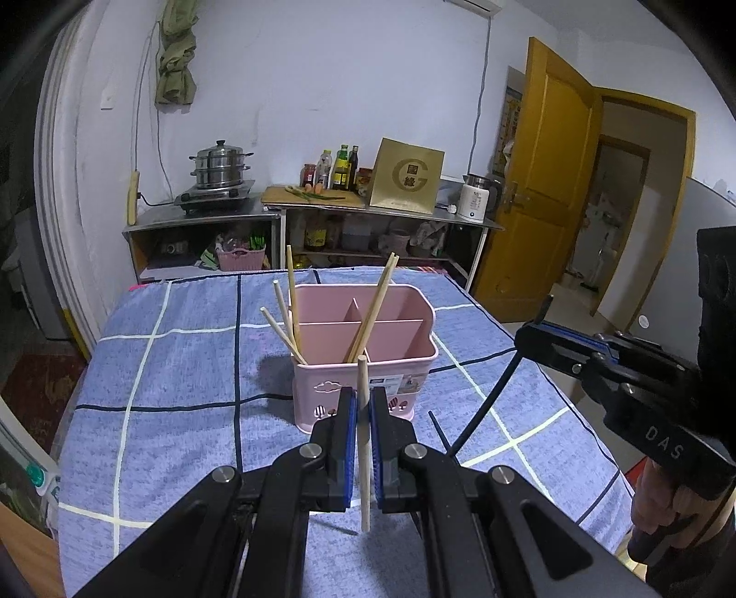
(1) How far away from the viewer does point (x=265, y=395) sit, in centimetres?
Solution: 33.1
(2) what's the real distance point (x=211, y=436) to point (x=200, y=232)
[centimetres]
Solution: 119.5
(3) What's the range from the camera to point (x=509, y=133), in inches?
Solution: 53.8
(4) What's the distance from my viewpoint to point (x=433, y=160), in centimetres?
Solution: 105.4
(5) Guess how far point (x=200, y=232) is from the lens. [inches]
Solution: 44.7
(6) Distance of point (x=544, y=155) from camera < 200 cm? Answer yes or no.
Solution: yes
